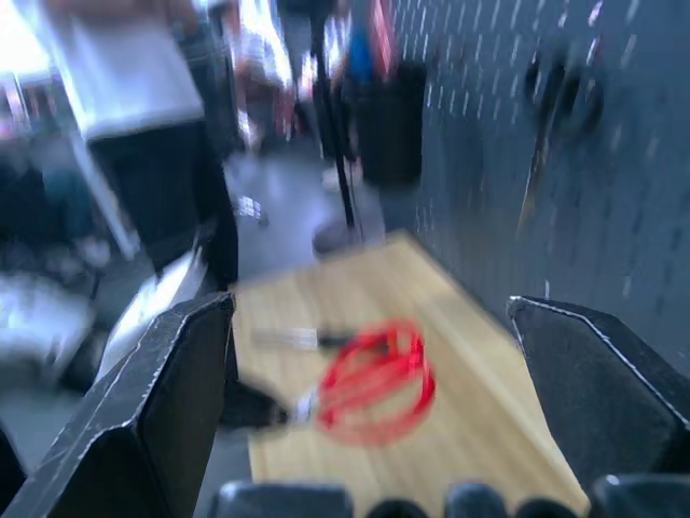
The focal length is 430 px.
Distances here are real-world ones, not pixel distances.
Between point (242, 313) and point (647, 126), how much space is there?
0.47 m

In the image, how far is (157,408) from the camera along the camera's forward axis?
6.4 cm

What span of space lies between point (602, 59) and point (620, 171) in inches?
2.60

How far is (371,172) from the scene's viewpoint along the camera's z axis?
0.42 metres

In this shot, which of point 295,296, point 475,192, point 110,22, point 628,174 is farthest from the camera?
point 110,22

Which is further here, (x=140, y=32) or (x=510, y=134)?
(x=140, y=32)

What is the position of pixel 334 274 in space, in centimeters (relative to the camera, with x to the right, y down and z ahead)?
(-1.0, 2.2, 61.2)

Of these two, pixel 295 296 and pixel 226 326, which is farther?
pixel 295 296

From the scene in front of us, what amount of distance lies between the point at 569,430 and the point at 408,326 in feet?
1.32

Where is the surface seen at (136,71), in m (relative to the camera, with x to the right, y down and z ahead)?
(-0.456, -0.416, 0.936)

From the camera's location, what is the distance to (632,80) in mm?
234

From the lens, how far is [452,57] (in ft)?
1.29

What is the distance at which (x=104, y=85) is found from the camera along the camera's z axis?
923 millimetres

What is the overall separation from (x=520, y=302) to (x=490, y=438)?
0.28 meters

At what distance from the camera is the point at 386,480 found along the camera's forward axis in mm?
326

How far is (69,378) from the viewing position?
0.24 meters

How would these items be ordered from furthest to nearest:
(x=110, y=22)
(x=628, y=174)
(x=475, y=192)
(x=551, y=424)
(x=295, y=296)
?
1. (x=110, y=22)
2. (x=295, y=296)
3. (x=475, y=192)
4. (x=628, y=174)
5. (x=551, y=424)

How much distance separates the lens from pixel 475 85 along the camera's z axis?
371mm

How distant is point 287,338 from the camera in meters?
0.50

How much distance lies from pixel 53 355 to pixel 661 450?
0.28 m

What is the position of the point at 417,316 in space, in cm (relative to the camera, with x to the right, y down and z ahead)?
(8.8, 6.6, 49.4)

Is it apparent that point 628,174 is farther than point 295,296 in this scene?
No

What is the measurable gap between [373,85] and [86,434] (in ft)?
1.21
